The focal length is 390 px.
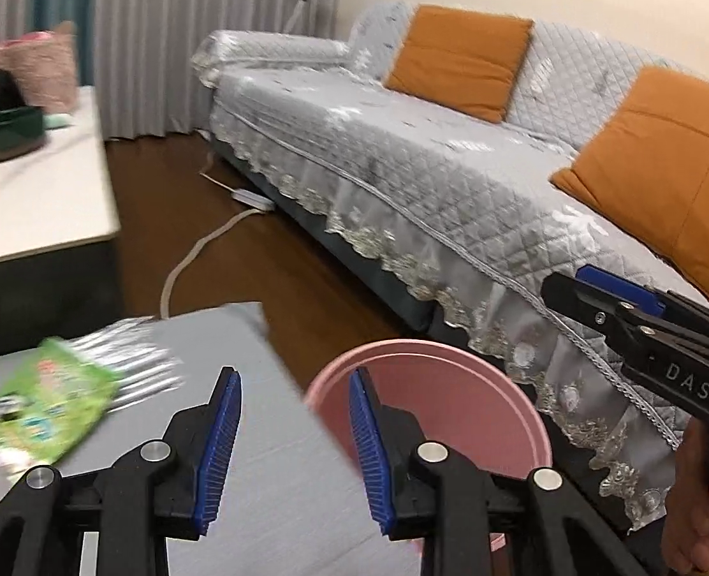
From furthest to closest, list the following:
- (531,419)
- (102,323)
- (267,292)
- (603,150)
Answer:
(267,292) > (603,150) > (531,419) > (102,323)

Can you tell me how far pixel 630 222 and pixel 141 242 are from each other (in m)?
1.13

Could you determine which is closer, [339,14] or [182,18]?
[182,18]

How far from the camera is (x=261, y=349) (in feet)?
1.10

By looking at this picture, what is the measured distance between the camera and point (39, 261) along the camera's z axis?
23.4cm

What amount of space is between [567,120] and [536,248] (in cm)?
75.8

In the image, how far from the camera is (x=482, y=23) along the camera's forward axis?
1062 mm

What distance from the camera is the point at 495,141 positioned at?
0.83 m

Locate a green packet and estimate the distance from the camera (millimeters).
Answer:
(55, 406), 224 millimeters

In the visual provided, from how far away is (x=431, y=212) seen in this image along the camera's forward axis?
0.68 m

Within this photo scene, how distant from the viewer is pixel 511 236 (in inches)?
22.04

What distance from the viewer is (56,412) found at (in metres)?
0.22

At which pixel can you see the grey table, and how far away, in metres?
(233, 532), 0.199 metres

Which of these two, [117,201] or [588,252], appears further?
[117,201]

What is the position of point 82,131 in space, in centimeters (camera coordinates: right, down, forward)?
(-44.2, -26.4, 49.8)

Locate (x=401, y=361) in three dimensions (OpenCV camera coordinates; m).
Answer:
(0.054, 0.082, 0.436)

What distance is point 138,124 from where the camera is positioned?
1.74m

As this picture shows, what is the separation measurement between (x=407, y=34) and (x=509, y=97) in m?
0.48

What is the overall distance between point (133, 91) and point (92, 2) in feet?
1.85
